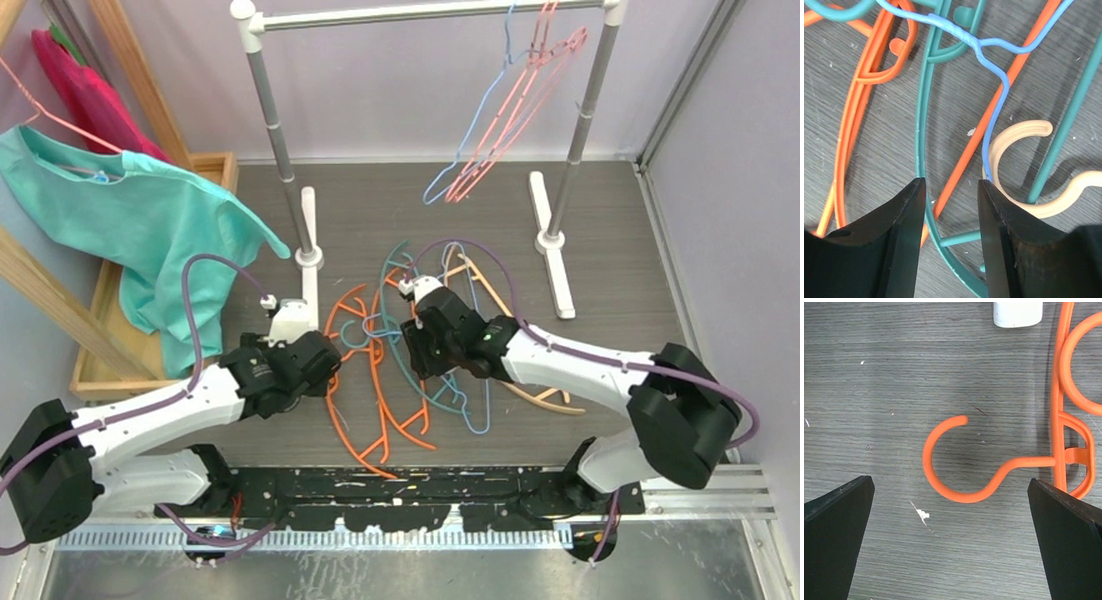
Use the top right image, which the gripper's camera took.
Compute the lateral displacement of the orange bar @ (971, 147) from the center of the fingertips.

right by 1.5 cm

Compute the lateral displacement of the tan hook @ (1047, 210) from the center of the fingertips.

right by 6.7 cm

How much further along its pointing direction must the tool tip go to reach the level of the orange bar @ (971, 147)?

4.1 cm

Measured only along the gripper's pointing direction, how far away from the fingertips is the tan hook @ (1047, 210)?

0.6 cm

